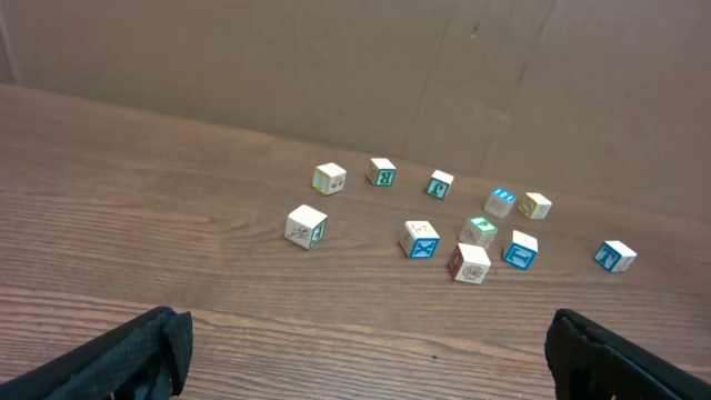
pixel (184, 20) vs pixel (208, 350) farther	pixel (184, 20)
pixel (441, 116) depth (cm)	60.7
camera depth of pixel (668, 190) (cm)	69.7
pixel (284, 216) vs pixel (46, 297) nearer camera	pixel (46, 297)
